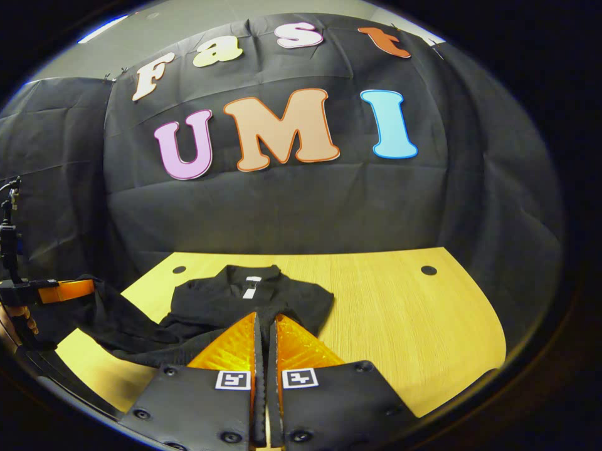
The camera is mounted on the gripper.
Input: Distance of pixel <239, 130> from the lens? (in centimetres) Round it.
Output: Roughly 64 centimetres from the viewpoint.
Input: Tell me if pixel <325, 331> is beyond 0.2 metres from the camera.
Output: Yes
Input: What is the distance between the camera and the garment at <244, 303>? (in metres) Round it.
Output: Around 0.46 metres.
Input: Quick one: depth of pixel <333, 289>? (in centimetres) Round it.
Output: 53 centimetres.
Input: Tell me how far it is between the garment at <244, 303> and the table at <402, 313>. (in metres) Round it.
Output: Around 0.39 metres.
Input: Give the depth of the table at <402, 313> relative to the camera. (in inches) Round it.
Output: I'd say 16 inches.
